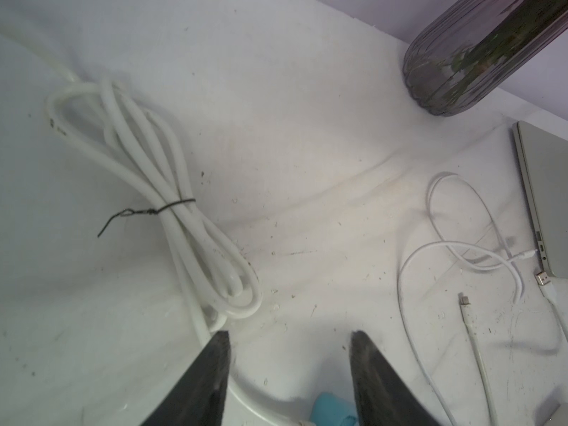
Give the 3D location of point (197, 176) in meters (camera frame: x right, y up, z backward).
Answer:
(-0.066, 0.026, -0.186)

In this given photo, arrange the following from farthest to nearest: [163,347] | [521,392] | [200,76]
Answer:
[521,392] → [200,76] → [163,347]

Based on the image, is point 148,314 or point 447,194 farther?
point 447,194

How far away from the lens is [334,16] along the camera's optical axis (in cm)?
28.3

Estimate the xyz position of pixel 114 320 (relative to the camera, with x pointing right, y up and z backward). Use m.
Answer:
(-0.102, -0.061, -0.150)

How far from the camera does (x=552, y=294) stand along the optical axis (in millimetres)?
287

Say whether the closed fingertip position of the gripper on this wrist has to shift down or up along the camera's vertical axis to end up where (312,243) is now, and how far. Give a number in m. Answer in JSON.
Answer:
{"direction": "up", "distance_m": 0.026}

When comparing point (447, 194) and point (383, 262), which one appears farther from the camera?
point (447, 194)

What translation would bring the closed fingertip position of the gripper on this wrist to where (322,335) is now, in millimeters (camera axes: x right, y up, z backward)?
(26, -41, -92)

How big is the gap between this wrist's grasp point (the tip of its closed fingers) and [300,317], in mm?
94

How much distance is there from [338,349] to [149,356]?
132 mm

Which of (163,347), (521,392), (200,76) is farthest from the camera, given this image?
(521,392)

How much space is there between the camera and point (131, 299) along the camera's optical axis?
155 millimetres

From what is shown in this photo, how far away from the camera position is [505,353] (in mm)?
244

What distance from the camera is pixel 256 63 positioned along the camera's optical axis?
0.229 m

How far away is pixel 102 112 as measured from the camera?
0.168 metres

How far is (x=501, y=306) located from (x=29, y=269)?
413 mm

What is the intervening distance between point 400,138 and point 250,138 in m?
0.177

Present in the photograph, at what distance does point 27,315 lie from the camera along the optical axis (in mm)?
139

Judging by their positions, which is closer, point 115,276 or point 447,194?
point 115,276

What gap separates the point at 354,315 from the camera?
199 millimetres

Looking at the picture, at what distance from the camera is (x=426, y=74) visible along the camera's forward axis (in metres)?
0.271

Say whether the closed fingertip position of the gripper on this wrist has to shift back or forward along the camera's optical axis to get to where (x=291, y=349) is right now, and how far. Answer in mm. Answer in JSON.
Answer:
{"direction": "forward", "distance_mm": 82}

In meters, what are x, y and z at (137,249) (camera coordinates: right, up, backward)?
(-0.096, -0.023, -0.162)

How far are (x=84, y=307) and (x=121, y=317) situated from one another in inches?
0.81

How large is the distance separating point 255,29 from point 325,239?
0.679 feet

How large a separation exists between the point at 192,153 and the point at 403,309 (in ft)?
0.726
